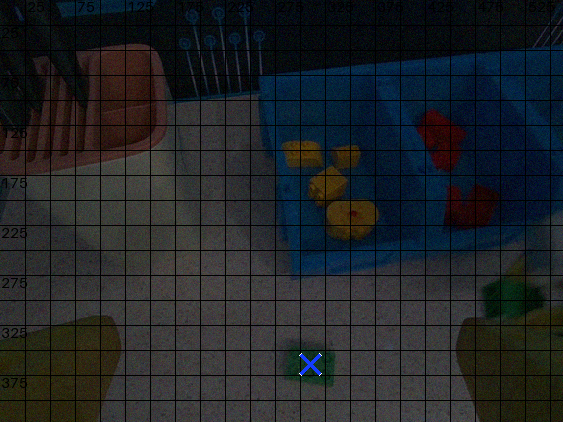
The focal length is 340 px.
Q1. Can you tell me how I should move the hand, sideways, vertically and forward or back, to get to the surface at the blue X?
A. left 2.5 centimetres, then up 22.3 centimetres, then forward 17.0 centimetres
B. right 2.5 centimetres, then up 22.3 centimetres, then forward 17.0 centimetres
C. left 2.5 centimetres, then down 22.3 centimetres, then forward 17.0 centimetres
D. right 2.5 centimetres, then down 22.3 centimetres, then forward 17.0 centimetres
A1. D.

